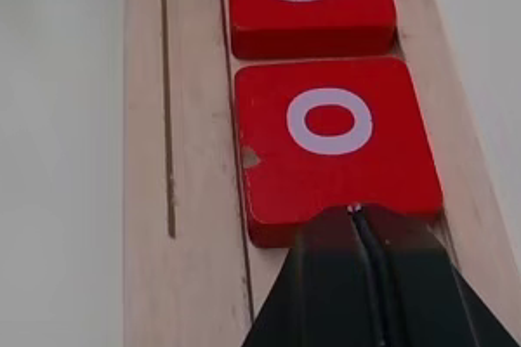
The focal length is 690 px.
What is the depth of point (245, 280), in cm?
11.1
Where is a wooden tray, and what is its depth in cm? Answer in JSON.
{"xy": [197, 278], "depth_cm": 11.2}
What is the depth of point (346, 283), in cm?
7.2
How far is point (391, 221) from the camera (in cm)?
9.1
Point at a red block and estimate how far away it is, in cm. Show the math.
Pixel: (332, 134)
Endpoints: (243, 159), (425, 137)
Span in the image = sqrt((425 - 243)^2 + (159 - 137)^2) = 183 px
True span ≈ 3.2 cm
Distance from the camera = focal length * true span / span in the image = 690 * 3.2 / 183 = 12.1 cm
